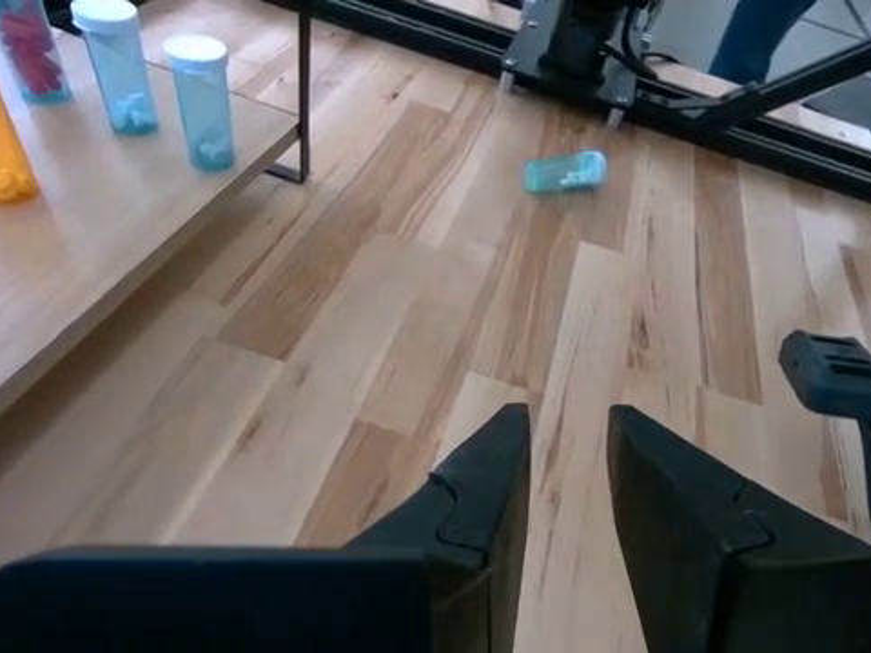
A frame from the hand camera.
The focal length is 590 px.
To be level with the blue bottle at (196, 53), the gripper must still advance 20 cm.
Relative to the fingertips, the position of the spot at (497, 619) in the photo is lower.
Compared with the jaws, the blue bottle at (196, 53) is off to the left.
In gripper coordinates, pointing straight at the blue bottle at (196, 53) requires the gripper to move up.
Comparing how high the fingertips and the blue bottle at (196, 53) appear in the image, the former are lower.
